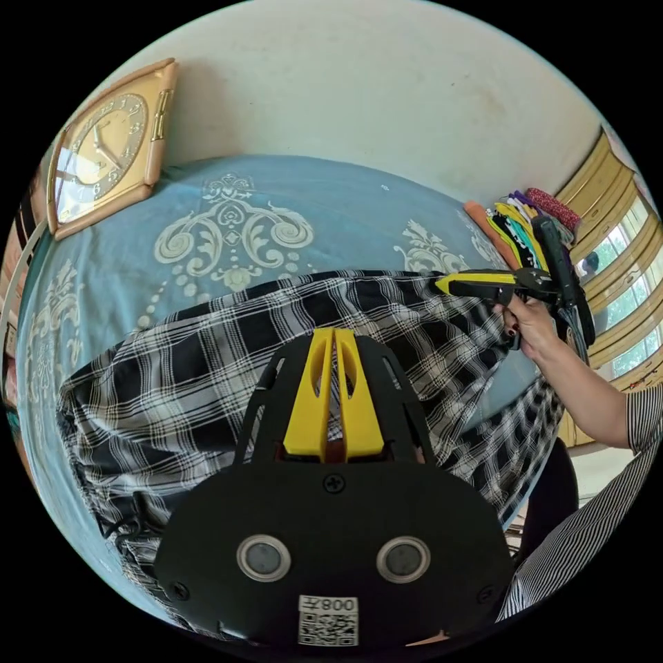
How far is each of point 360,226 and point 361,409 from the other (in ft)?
1.22

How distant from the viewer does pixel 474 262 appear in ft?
1.52

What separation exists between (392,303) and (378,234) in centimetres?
16.7

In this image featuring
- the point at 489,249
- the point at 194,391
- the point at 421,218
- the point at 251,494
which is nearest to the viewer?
the point at 251,494

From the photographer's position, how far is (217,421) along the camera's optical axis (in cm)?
16.7

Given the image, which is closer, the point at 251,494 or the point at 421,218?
the point at 251,494

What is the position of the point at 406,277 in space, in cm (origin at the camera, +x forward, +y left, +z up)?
(32.1, -13.0, 10.5)

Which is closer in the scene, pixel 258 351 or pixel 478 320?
pixel 258 351

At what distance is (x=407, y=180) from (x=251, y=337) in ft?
2.55

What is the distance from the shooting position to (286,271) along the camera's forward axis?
263mm

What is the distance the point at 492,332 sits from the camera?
358 mm

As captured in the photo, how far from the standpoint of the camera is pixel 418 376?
10.06 inches

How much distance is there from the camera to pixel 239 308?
21.3cm

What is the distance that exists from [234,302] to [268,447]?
203mm

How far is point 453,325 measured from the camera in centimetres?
31.6

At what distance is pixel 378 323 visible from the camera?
0.27 meters

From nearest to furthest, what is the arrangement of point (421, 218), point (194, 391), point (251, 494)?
point (251, 494) → point (194, 391) → point (421, 218)

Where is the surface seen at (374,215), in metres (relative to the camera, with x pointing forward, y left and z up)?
(0.379, -0.092, 0.271)

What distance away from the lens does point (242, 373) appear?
0.20 meters

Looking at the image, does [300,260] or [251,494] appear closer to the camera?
[251,494]

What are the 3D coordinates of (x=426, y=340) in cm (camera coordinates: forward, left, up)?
(28.6, -14.7, -0.5)

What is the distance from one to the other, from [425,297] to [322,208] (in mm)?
265

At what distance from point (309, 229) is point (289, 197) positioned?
110 millimetres
